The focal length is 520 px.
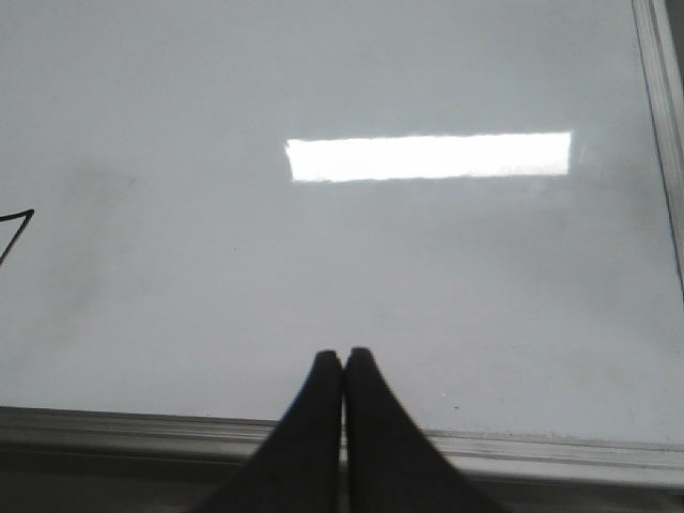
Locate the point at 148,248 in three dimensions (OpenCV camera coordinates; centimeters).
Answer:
(-11.3, 0.2, 29.9)

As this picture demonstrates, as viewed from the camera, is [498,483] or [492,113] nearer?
[498,483]

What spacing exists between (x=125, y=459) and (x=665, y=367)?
10.62 inches

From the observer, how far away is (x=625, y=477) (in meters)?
0.24

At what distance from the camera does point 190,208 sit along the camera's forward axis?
11.97 inches

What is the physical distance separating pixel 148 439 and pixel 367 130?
0.20m

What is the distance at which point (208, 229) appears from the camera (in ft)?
0.98

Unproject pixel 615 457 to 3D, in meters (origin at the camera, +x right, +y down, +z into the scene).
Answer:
(0.125, 0.099, 0.246)

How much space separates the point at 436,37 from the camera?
0.32 meters

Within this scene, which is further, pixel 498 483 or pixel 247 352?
pixel 247 352

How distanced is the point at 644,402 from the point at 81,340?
29.0 cm

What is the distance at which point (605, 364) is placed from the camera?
0.26 meters

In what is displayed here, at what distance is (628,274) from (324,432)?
0.801 ft

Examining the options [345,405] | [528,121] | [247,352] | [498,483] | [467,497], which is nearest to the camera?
[467,497]

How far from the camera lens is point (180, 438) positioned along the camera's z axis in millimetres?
263

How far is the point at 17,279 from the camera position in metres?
0.30

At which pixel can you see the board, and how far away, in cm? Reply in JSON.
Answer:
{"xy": [161, 128], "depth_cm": 32.2}

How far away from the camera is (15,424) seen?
0.897 ft
